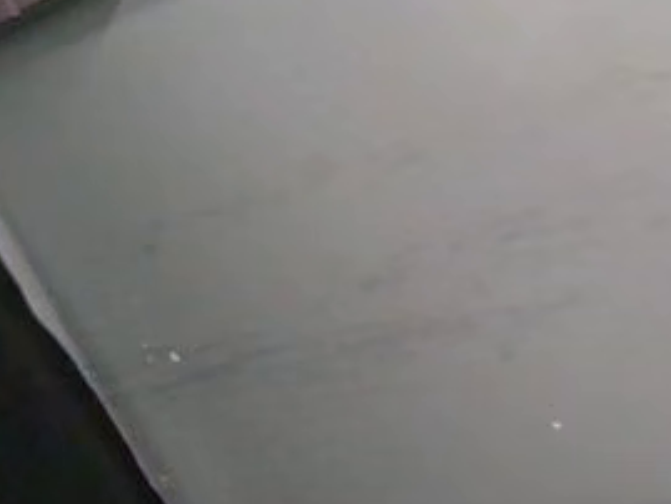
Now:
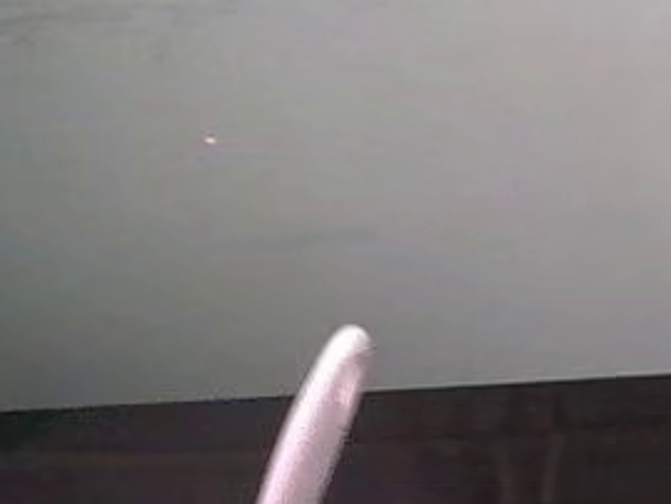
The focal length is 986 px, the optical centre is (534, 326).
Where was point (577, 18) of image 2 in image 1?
out of view
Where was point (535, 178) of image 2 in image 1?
out of view
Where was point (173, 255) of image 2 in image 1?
out of view
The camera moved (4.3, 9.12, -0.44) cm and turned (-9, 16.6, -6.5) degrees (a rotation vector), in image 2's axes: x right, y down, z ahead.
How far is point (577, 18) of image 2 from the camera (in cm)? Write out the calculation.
In image 1: out of view, so can't triangulate
Estimated depth ≈ 69.6 cm
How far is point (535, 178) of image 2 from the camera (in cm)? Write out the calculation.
In image 1: out of view, so can't triangulate
Estimated depth ≈ 76.3 cm
